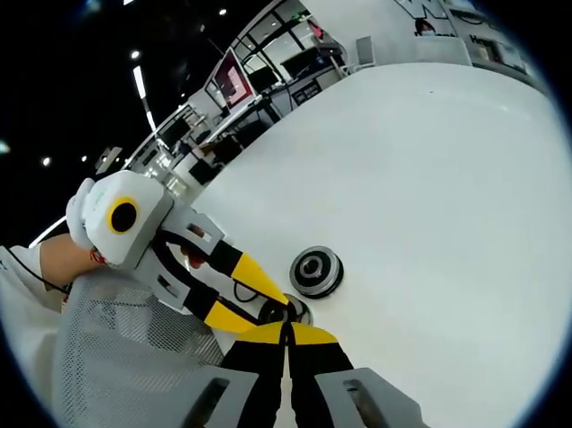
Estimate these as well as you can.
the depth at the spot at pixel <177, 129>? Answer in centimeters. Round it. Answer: 269 centimeters
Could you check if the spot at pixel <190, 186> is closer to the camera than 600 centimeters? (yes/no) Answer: yes
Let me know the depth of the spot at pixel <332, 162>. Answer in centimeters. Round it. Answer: 27 centimeters
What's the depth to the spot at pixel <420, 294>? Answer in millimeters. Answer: 102 millimeters
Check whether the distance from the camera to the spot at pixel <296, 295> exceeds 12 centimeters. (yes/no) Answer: yes
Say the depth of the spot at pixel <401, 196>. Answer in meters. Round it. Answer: 0.17 meters
